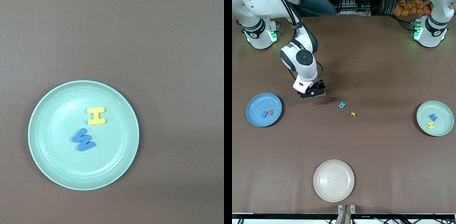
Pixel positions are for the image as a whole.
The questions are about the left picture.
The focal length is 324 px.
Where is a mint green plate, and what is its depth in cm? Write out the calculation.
Location: (53, 159)
Edge pixels: (27, 135), (140, 135)
Apparent size = 140 − 27 = 113 px
Real size ≈ 20.2 cm
Distance = focal length × real size ÷ apparent size = 324 × 20.2 ÷ 113 = 57.9 cm
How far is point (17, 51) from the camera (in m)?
0.589
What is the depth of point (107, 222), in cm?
63.0
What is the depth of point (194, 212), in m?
0.613
